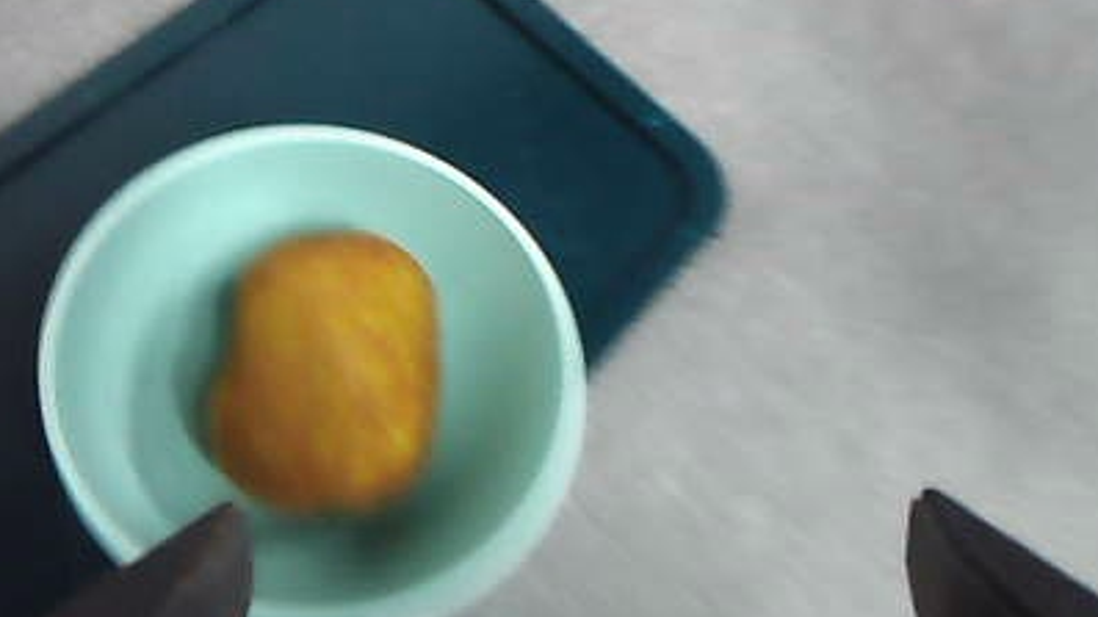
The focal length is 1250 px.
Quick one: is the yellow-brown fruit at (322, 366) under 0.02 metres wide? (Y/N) N
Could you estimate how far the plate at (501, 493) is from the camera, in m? 0.304
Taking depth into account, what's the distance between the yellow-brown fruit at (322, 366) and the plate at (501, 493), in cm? 5.3
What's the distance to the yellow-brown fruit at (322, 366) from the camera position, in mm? 302
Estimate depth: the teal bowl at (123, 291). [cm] 30.5
